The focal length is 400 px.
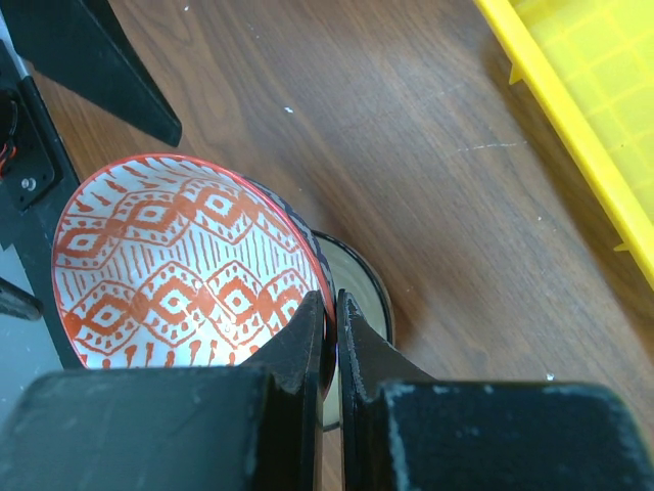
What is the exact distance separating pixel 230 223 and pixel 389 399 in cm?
15.0

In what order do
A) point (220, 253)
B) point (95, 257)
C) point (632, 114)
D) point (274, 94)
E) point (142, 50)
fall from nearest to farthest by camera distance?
point (95, 257)
point (220, 253)
point (632, 114)
point (274, 94)
point (142, 50)

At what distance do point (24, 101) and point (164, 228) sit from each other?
1.303ft

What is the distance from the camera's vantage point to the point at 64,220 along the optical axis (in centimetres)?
14.5

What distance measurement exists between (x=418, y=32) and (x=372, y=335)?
0.272 m

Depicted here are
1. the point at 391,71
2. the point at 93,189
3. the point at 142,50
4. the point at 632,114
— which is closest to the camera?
the point at 93,189

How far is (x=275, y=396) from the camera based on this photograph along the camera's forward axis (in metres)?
0.040

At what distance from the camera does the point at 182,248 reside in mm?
181

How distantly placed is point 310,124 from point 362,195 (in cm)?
7.4

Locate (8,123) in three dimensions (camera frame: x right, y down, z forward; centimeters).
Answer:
(-34.4, -13.5, 41.8)

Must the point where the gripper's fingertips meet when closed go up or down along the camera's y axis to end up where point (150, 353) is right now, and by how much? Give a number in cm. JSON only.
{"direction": "down", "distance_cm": 2.9}

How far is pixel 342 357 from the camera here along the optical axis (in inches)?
3.40

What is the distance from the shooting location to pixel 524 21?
26.7 cm

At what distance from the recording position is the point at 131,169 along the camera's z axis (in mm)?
135

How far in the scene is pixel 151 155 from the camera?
0.415 feet

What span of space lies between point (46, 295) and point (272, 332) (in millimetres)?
359

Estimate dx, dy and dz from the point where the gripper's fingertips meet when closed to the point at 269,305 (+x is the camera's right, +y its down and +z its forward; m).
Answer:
(-0.029, 0.007, 0.037)

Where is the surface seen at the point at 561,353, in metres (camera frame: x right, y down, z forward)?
(0.148, 0.066, 0.261)

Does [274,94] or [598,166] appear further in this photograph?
[274,94]

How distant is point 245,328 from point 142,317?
0.048 m

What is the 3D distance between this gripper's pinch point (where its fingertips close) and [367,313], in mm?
96

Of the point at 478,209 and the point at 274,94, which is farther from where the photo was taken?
the point at 274,94

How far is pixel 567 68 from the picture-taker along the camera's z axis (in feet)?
0.846

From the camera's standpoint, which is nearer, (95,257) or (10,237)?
(95,257)

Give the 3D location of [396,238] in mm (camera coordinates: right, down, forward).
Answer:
(46, -10, 298)

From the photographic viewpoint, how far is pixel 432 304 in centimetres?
28.9

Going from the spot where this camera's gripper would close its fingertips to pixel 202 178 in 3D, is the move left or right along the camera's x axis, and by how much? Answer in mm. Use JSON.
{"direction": "left", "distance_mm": 47}
